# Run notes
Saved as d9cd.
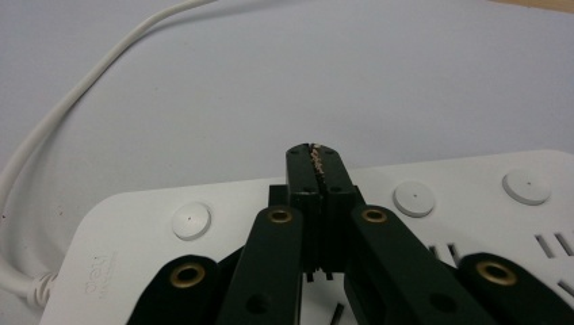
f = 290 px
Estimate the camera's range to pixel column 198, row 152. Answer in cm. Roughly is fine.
17 cm
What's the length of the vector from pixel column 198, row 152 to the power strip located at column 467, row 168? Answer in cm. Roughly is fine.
13 cm
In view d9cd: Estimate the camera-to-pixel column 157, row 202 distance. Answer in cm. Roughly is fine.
12 cm
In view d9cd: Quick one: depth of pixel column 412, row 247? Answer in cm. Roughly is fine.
6 cm
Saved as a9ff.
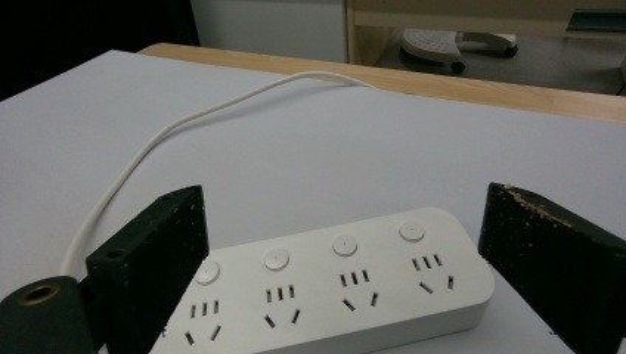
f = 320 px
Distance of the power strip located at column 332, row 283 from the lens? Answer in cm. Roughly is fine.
18 cm
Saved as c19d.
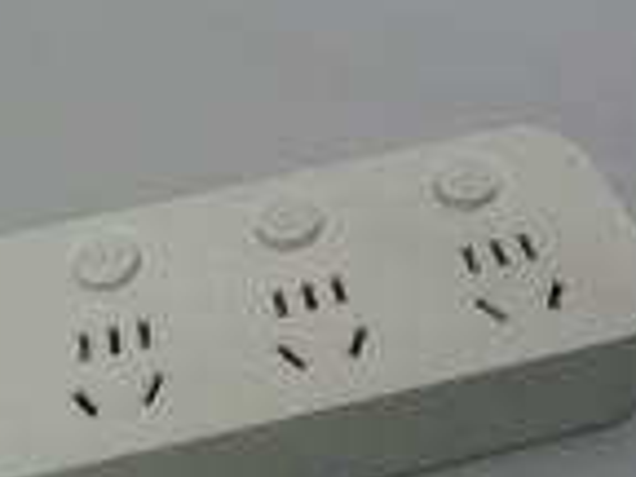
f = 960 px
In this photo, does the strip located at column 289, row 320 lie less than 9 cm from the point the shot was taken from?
No
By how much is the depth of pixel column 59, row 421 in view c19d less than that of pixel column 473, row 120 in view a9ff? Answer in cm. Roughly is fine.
13 cm
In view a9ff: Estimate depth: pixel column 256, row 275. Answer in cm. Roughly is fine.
18 cm
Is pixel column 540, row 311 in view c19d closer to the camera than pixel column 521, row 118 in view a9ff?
Yes
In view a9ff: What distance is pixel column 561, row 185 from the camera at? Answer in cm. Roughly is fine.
25 cm
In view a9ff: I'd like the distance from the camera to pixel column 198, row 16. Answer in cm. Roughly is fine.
150 cm
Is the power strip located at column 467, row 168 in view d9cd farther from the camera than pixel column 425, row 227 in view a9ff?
No
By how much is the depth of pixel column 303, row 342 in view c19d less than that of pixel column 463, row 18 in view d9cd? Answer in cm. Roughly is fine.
4 cm
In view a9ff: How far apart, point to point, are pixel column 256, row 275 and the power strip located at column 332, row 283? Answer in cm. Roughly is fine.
4 cm
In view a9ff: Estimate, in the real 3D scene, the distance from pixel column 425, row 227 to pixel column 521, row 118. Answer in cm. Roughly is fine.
20 cm
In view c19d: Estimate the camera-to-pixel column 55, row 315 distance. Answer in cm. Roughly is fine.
20 cm
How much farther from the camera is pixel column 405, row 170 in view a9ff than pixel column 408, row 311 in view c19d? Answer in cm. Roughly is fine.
8 cm
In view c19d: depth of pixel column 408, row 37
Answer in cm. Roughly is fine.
31 cm
